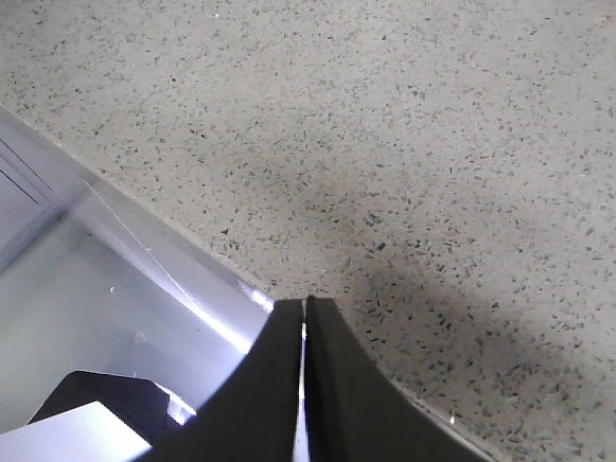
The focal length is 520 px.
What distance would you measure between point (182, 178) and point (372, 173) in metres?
0.09

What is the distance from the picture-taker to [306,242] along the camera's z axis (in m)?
0.22

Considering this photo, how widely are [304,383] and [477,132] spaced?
0.578 ft

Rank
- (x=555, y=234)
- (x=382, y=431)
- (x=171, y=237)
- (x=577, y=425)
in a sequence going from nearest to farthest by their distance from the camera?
(x=382, y=431) → (x=577, y=425) → (x=555, y=234) → (x=171, y=237)

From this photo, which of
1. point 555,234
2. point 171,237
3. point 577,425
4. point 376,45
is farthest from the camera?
point 376,45

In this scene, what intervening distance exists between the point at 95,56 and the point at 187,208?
109 mm

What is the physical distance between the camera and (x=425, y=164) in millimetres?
230

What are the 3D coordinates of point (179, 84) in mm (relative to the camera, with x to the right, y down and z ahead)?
(-64, -74, 259)

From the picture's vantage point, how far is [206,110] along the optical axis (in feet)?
0.82

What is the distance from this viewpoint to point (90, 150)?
0.799 feet

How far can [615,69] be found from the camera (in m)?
0.25

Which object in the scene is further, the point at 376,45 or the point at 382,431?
the point at 376,45

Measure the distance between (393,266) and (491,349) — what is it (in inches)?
1.82

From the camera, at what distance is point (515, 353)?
0.19 meters

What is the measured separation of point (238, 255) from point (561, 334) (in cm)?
12.6

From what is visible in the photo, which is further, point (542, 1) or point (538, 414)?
point (542, 1)

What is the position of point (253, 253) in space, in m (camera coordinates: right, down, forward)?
(-0.022, 0.009, 0.216)

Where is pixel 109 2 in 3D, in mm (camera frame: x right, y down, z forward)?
(-110, -127, 287)

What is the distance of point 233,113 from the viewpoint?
0.817 ft

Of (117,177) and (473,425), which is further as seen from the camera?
(117,177)

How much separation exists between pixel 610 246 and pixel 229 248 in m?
0.15

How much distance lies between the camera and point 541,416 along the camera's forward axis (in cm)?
18.3

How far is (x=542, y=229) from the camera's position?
214 mm
